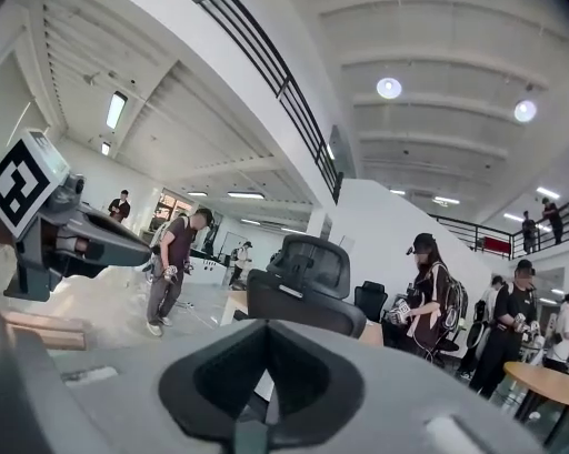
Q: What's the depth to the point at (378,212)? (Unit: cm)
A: Around 359 cm.
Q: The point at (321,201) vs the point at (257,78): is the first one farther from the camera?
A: Yes.
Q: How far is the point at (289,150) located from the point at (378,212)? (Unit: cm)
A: Roughly 270 cm in a straight line.
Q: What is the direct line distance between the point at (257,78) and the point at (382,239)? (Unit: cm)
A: The distance is about 358 cm.
